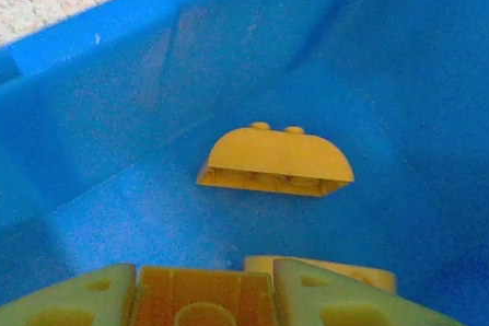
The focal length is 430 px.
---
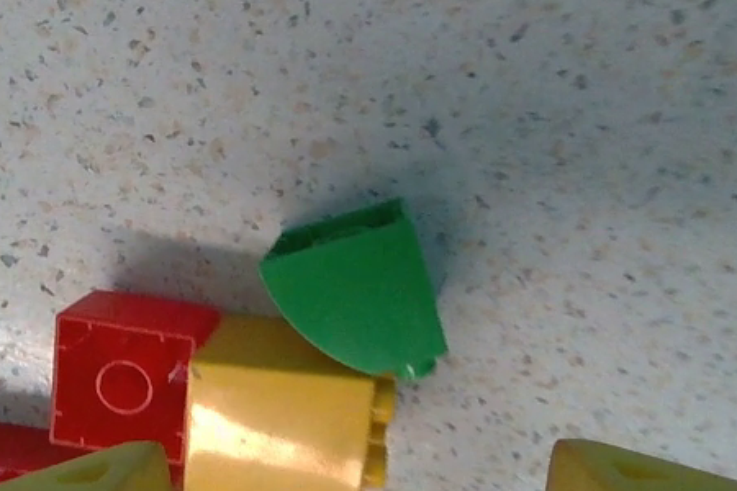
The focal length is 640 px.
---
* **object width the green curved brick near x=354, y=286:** 3cm.
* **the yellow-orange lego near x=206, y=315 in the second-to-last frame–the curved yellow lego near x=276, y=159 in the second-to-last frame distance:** 11cm.
